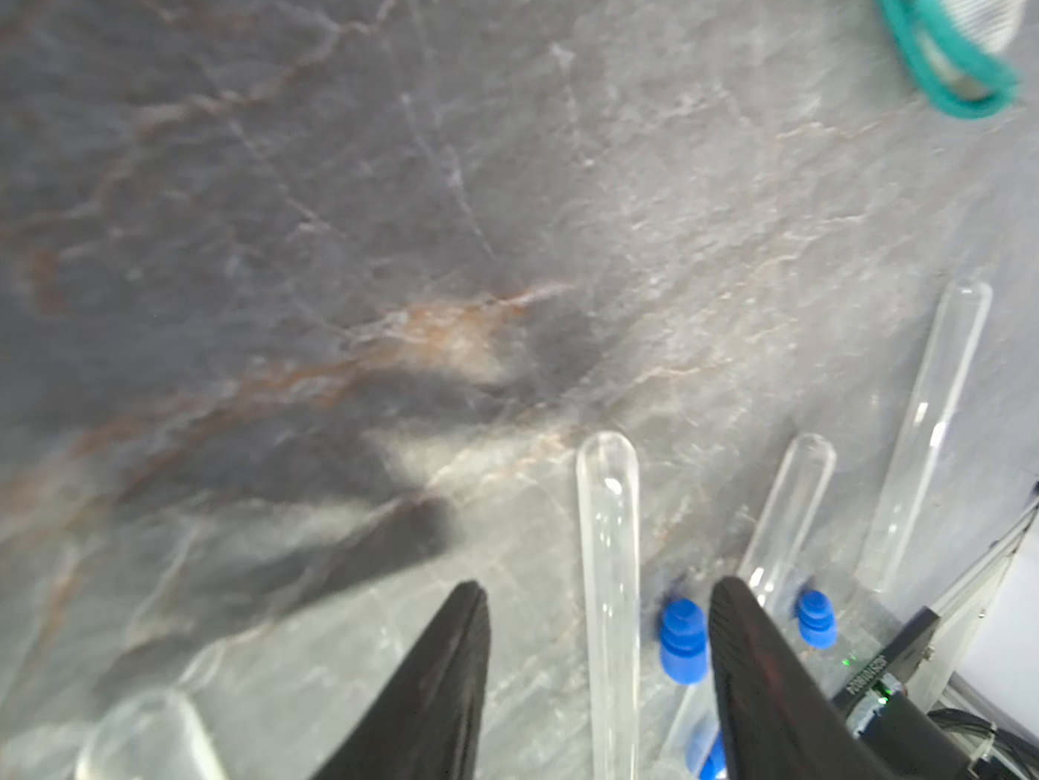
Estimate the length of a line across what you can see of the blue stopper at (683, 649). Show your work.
True size ≈ 2.7 cm
Edge pixels: (682, 599), (685, 684)
Size in pixels = sqrt((685 - 682)^2 + (684 - 599)^2) = 85 px
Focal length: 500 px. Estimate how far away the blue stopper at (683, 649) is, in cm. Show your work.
Depth = focal length * true size / size in pixels = 500 * 2.7 / 85 = 15.9 cm
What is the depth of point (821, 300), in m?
0.145
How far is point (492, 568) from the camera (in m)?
0.111
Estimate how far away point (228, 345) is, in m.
0.069
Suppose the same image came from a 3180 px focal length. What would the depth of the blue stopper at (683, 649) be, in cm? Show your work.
Depth = focal length * true size / size in pixels = 3180 * 2.7 / 85 = 101.0 cm
